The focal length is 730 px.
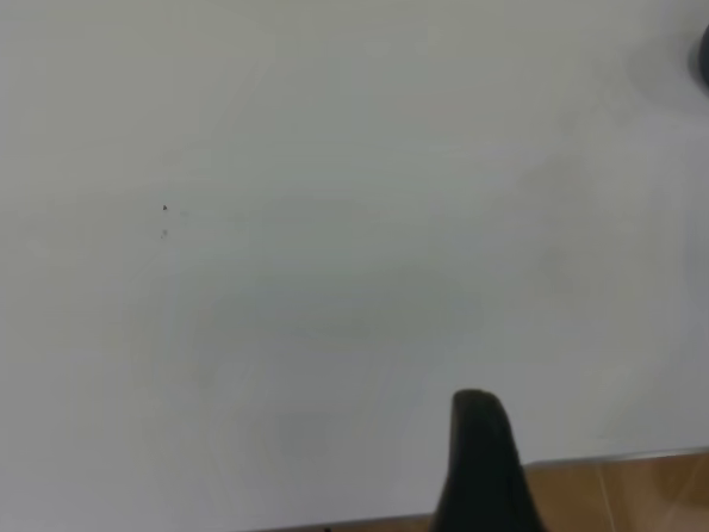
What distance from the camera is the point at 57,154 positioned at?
1.860ft

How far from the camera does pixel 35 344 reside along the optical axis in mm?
500

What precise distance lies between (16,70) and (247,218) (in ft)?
0.774

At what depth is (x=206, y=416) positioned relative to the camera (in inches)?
18.91

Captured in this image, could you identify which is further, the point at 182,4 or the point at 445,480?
the point at 182,4

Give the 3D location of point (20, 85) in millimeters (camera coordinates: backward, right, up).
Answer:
(-595, -267, 145)

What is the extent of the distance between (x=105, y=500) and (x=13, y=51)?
0.377m

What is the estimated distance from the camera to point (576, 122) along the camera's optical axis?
23.16 inches

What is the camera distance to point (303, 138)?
577mm

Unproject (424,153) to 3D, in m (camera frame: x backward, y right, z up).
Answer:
(-0.573, 0.055, 0.089)

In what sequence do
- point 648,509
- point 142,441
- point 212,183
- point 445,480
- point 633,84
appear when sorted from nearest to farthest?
1. point 445,480
2. point 142,441
3. point 212,183
4. point 633,84
5. point 648,509

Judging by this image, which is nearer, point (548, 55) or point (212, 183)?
point (212, 183)

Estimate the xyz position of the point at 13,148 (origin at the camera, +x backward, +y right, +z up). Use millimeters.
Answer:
(-568, -261, 90)

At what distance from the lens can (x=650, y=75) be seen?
610 millimetres

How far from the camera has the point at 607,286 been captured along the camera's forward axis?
20.69 inches

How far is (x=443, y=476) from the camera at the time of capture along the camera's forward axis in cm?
9.7

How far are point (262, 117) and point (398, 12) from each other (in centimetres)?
15.8

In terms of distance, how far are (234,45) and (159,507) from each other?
37.1 cm

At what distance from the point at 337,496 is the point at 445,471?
0.381 meters

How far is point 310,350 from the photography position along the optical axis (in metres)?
0.501

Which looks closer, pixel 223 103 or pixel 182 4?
pixel 223 103

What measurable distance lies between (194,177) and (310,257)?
0.368 ft

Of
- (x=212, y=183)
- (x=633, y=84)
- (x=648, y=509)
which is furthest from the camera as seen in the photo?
(x=648, y=509)
